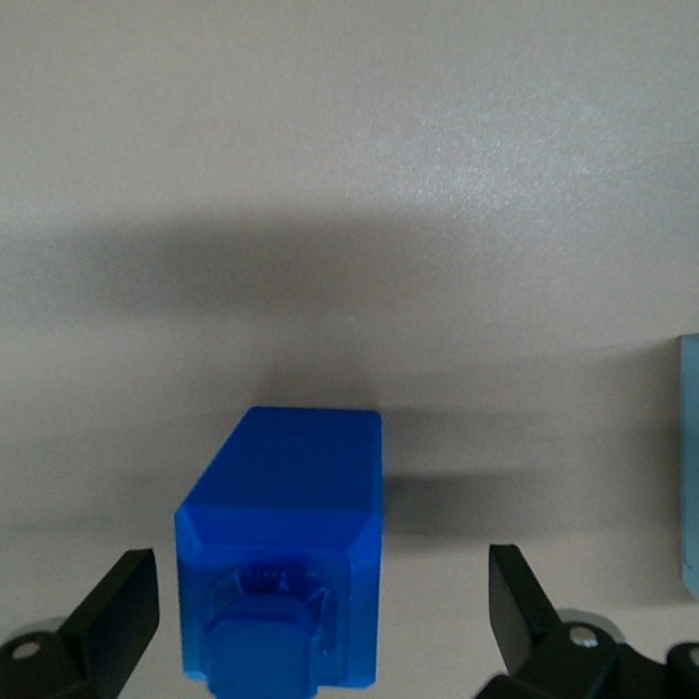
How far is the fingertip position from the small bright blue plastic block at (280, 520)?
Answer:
roughly 0.041m
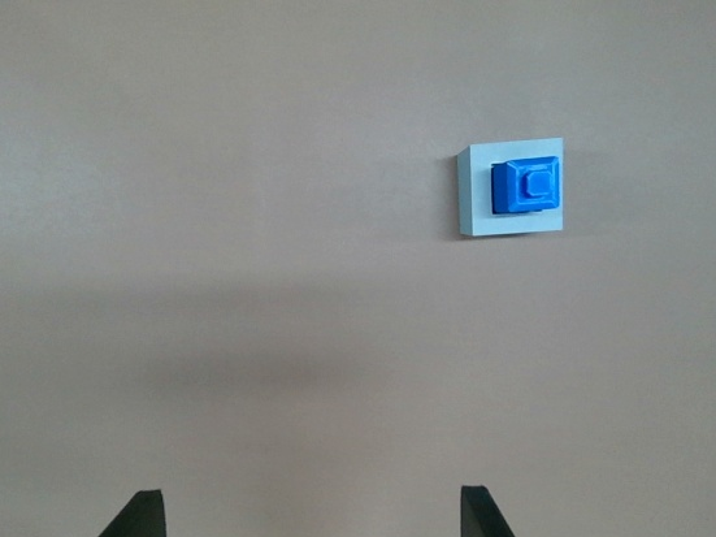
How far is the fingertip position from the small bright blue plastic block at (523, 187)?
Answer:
roughly 0.395m
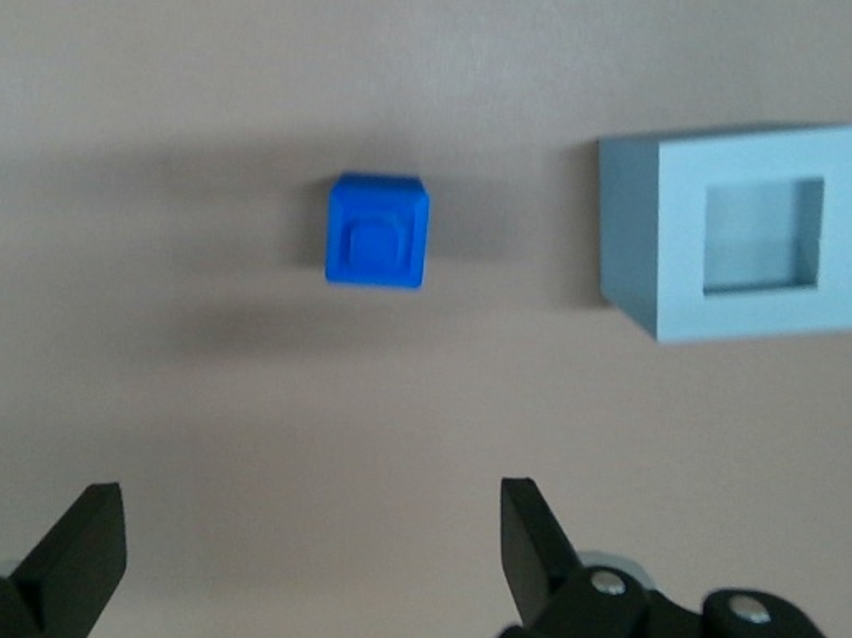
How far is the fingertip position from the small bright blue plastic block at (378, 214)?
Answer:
roughly 0.149m
